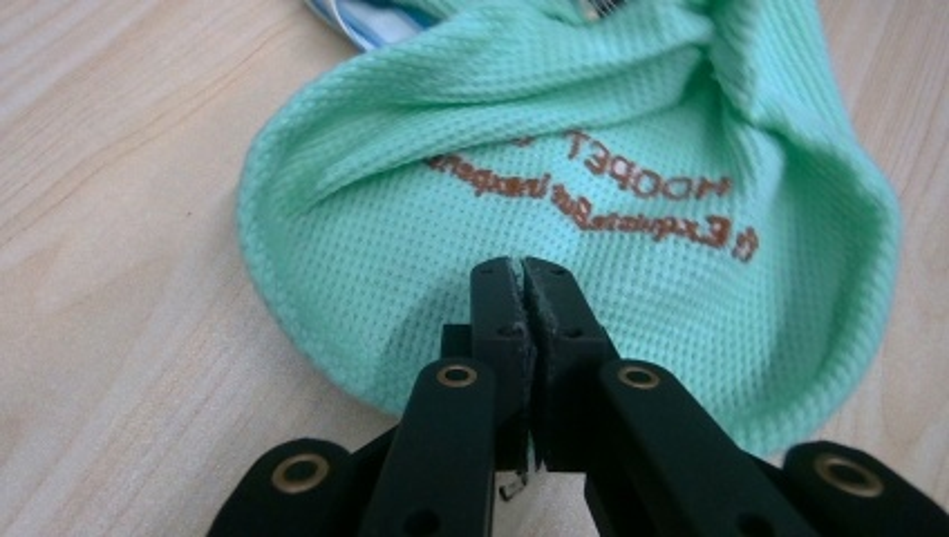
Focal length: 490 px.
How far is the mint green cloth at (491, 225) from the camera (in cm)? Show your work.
Physical size ≈ 14.1 cm
Opposite edges: (240, 225), (898, 225)
Size in the image = 898 - 240 = 658 px
Distance from the camera = focal length × physical size / size in the image = 490 × 14.1 / 658 = 10.5 cm
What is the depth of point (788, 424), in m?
0.096
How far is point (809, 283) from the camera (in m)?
0.108
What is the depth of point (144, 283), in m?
0.110
